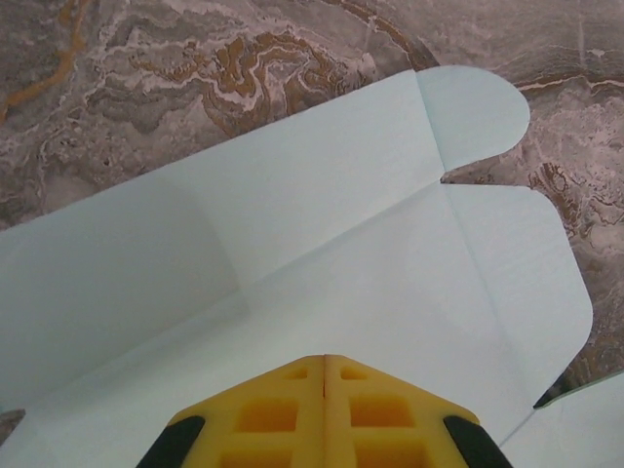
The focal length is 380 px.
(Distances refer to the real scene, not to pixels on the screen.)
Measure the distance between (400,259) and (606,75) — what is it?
14.4 centimetres

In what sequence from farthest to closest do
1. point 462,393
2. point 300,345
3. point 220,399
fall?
1. point 462,393
2. point 300,345
3. point 220,399

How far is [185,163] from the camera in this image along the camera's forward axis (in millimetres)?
108

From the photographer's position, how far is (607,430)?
0.175 meters

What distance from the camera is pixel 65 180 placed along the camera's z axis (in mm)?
98

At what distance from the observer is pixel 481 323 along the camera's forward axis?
0.148 metres

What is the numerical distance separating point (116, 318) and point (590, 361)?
0.194 meters

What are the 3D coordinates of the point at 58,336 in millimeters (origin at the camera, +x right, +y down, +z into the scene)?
(-66, 26, 96)

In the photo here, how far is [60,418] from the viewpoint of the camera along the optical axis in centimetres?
9.6

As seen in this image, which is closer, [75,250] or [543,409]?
[75,250]

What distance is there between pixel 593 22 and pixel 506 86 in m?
0.067

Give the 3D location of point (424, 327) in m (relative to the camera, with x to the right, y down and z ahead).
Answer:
(0.039, 0.033, 0.138)

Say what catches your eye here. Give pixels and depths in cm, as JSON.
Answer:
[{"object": "sheet", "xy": [341, 253], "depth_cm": 12.6}]

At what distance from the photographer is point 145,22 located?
10.5 centimetres

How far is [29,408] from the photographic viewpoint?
94mm

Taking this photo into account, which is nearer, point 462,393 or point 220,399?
point 220,399

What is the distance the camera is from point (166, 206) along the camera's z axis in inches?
4.19
